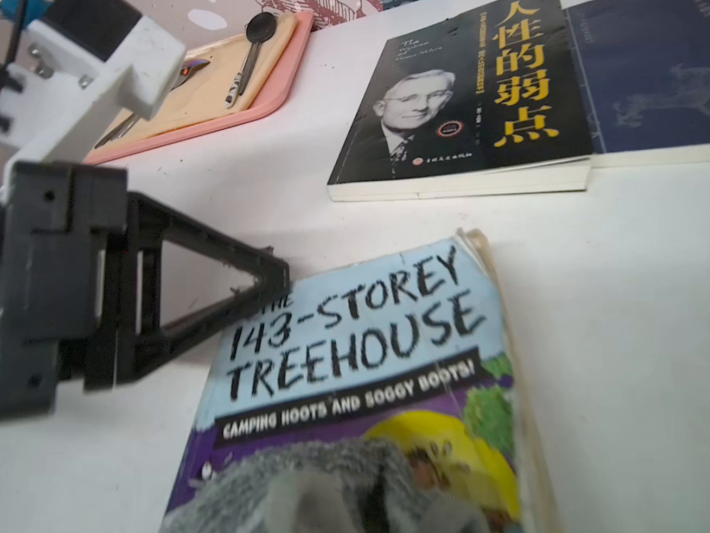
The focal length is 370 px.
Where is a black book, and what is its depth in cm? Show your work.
Position in the image: (471, 111)
Opposite edges: (364, 95), (578, 85)
Apparent span = √((578 - 364)² + (95 - 85)²) = 214 px
True span ≈ 13.5 cm
Distance from the camera = focal length × true span / apparent span = 370 × 13.5 / 214 = 23.3 cm
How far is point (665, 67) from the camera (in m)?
0.188
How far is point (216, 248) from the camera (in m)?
0.156
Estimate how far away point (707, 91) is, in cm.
16.9
